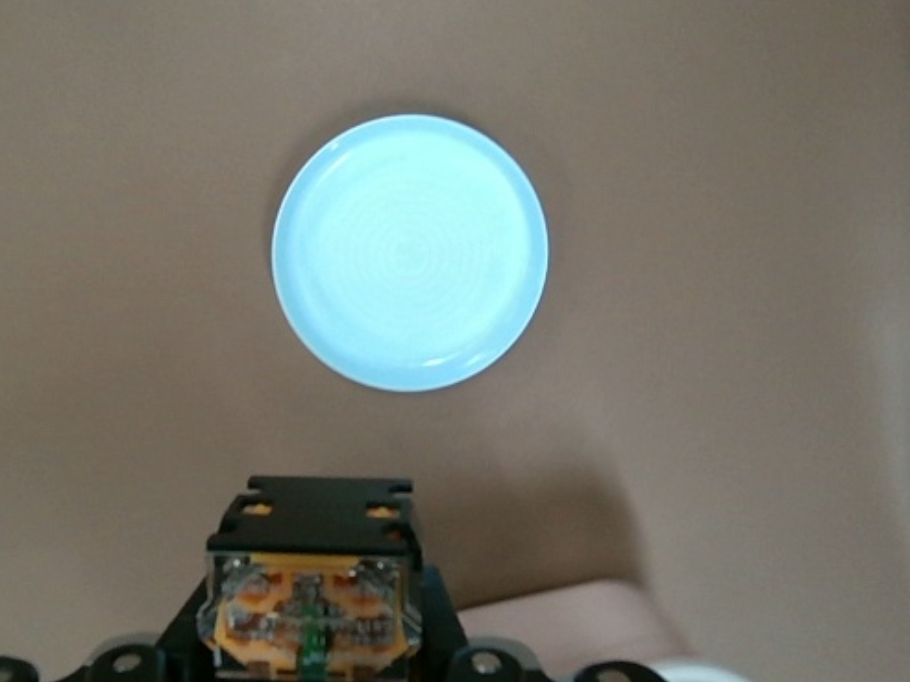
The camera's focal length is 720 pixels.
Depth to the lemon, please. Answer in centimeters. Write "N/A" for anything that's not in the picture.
N/A
Give your best guess for how wide the blue plate is. Answer in centimeters. Write "N/A" for anything that's not in the picture.
My estimate is 19 cm.
